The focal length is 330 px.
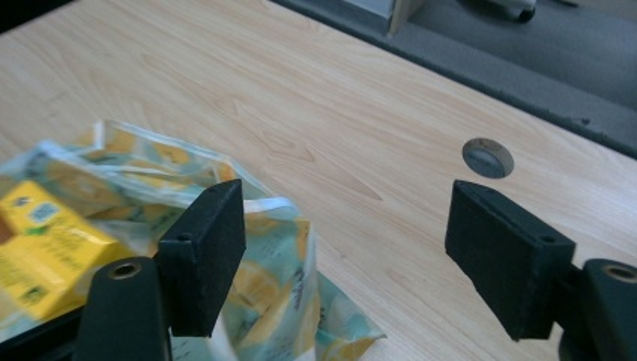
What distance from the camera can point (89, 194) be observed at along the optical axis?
0.626ft

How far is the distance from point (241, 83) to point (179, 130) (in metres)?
0.087

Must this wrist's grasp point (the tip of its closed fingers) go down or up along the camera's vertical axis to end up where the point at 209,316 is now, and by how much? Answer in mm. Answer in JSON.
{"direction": "down", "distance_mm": 24}

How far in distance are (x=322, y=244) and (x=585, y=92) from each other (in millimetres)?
1456

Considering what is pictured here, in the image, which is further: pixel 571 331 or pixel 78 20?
pixel 78 20

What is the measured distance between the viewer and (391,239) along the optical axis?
266mm

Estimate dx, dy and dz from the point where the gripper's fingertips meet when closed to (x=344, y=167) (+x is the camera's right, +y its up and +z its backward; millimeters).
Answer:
(16, 18, -191)

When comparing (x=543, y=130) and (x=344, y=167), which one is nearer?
(x=344, y=167)

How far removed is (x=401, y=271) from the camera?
252 mm

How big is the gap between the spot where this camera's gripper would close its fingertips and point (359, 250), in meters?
0.158

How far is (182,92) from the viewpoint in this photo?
0.351 metres

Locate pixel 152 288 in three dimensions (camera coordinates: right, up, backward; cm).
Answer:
(-3.1, -2.0, -6.0)

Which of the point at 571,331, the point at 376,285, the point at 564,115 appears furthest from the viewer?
the point at 564,115

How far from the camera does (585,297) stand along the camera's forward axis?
6.0 cm

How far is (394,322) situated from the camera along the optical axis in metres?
0.232

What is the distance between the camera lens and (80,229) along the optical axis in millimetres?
148

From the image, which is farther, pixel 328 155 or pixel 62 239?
pixel 328 155

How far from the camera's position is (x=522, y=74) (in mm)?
1278

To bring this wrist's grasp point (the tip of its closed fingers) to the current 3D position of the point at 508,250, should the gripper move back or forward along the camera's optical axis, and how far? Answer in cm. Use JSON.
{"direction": "back", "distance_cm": 3.8}

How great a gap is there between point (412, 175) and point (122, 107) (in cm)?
30.1

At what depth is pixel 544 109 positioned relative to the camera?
1.177m

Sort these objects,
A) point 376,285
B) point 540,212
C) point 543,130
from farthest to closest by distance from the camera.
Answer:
1. point 543,130
2. point 540,212
3. point 376,285

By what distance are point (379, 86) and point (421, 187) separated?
134 millimetres

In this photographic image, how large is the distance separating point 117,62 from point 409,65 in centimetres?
34.1

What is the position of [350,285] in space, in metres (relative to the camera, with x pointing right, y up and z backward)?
(0.025, -0.079, -0.246)

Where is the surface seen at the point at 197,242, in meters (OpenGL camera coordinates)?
(-0.025, -0.013, -0.067)
